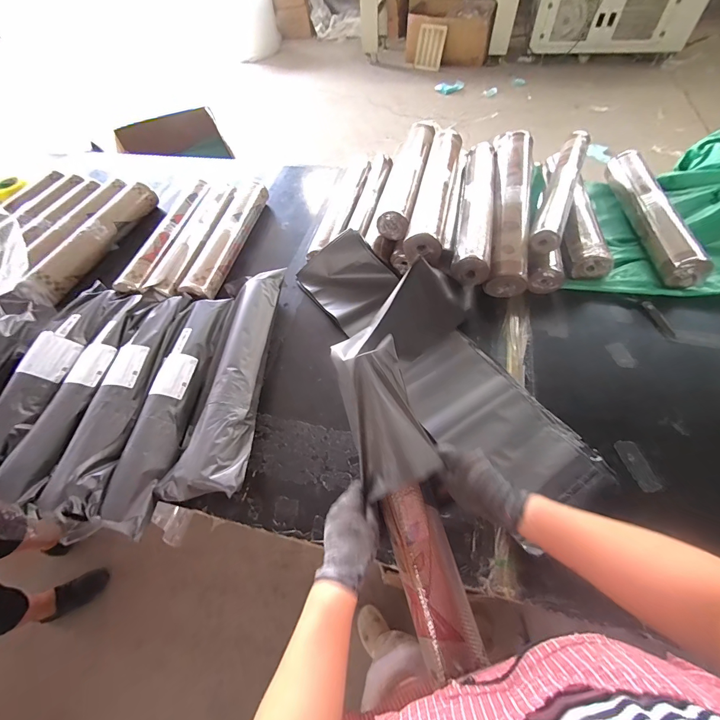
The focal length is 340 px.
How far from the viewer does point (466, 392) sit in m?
0.723

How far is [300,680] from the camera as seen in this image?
352mm

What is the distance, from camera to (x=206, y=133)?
2185 millimetres

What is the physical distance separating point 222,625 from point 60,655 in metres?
0.582

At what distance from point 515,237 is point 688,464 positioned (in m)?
0.591

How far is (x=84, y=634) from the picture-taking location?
127.2 centimetres

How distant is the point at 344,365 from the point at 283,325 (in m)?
0.399

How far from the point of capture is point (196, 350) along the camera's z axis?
0.758 metres

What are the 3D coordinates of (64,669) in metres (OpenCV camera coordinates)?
(-1.061, 1.110, 1.214)

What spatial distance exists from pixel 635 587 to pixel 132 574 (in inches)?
69.11

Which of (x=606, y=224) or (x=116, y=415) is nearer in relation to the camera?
(x=116, y=415)

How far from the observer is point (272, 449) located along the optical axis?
68.4cm

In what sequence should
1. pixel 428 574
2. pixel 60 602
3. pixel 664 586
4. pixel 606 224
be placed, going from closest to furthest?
pixel 664 586, pixel 428 574, pixel 606 224, pixel 60 602

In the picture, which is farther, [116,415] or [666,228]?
[666,228]

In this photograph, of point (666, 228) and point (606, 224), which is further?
point (606, 224)

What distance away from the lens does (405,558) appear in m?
0.477

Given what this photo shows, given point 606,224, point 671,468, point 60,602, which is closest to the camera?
point 671,468

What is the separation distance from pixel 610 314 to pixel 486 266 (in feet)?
1.153

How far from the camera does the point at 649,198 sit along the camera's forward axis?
96.4 cm

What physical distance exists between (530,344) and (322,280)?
55.4 centimetres

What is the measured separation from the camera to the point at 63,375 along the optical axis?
0.746 m

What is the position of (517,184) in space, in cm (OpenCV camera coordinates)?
(43.1, -48.0, 92.4)

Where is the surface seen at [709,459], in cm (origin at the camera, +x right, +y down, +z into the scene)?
(66.1, 18.9, 63.9)
